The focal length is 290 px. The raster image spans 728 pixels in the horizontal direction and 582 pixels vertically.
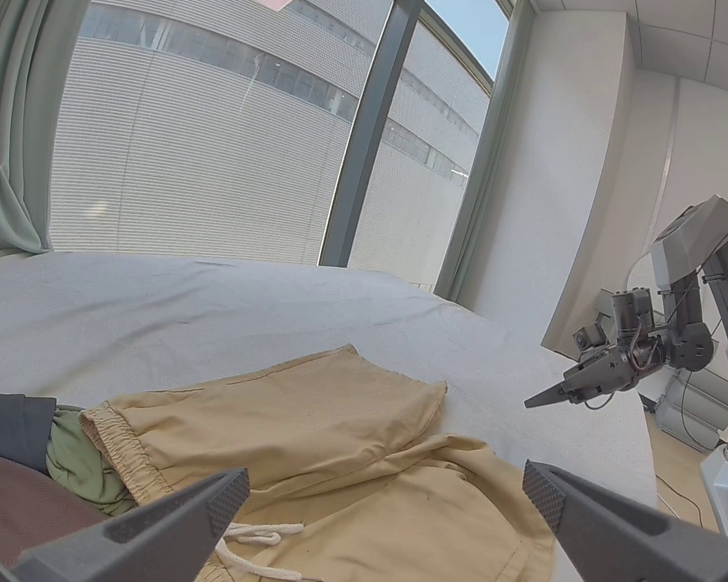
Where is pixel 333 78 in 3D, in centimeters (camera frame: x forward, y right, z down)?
(128.1, -15.9, -104.1)

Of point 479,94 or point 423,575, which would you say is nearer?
point 423,575

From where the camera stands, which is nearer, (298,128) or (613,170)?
(298,128)

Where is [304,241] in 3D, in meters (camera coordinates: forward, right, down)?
(1.505, -0.304, -0.255)

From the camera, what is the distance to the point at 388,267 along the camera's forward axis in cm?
191.2

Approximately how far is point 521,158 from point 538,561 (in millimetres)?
2293

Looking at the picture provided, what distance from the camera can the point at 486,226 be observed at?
2068mm

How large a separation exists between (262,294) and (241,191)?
0.62 meters

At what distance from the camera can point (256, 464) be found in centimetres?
21.7

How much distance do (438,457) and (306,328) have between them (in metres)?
0.42

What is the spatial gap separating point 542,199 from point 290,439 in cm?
218.3

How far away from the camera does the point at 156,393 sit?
280 mm

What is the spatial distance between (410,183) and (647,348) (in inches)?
65.78

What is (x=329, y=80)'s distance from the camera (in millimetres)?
1271

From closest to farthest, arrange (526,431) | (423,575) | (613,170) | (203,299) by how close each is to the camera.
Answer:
(423,575) → (526,431) → (203,299) → (613,170)

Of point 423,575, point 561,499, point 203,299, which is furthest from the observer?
point 203,299

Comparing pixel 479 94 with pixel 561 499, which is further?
pixel 479 94

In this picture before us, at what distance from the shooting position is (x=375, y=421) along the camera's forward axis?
12.98 inches

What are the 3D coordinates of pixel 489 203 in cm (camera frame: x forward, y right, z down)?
(204.0, 91.8, -66.1)

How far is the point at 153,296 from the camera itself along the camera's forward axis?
59.3 centimetres

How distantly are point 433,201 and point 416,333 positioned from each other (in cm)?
141.6

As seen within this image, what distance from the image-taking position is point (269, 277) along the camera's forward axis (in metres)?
1.02

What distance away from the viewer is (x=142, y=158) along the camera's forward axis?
2.915 feet
